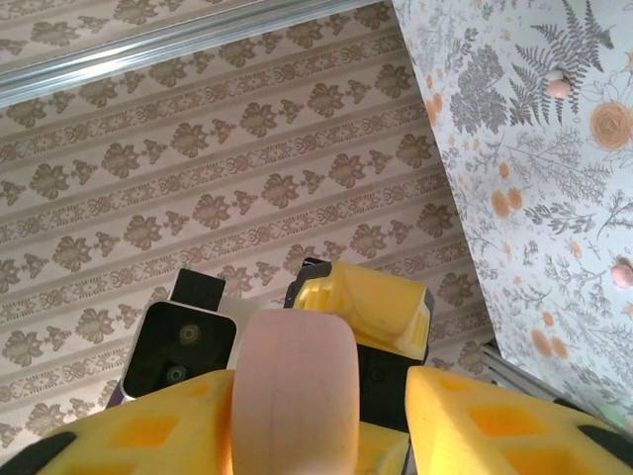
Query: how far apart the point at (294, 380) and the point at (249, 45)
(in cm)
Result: around 78.7 centimeters
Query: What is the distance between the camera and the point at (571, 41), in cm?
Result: around 33.7 centimeters
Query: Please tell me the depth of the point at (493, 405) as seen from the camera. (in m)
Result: around 0.071 meters
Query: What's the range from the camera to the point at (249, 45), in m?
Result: around 0.741 meters
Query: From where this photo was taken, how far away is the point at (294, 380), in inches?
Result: around 2.9 inches
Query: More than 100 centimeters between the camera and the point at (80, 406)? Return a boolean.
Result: false
